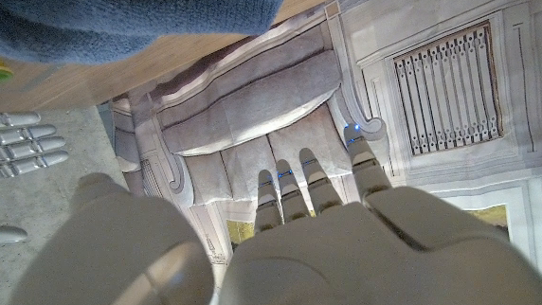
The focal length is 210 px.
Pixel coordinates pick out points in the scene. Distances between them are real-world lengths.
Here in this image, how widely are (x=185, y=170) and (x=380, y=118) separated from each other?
1.898ft

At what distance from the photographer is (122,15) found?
0.446 ft

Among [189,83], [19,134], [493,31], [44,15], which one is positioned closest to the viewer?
[44,15]

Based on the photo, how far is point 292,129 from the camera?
51.3cm

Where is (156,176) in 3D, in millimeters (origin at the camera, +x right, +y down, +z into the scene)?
(-398, 78, 721)

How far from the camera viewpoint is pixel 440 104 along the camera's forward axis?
39.8cm

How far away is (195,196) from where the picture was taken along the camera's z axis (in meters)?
0.715

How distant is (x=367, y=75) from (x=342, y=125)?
0.332 ft

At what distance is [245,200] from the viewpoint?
59.1 cm

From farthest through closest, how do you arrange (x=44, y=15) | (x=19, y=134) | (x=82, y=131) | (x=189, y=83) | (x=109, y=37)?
1. (x=82, y=131)
2. (x=189, y=83)
3. (x=19, y=134)
4. (x=109, y=37)
5. (x=44, y=15)

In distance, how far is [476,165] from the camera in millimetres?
393

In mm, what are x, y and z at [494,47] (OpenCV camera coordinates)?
(362, -155, 361)

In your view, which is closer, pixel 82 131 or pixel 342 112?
pixel 342 112

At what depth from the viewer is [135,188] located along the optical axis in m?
0.768

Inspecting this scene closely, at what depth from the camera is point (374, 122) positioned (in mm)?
448

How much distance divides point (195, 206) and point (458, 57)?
0.757m

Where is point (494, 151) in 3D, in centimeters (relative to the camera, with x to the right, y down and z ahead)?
(39.0, -0.1, 38.1)

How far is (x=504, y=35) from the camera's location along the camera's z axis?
353mm

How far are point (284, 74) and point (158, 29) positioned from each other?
1.217 ft

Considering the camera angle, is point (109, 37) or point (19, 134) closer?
point (109, 37)

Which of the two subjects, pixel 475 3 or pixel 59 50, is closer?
pixel 59 50

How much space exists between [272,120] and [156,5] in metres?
0.386

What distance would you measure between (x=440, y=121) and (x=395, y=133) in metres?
0.072
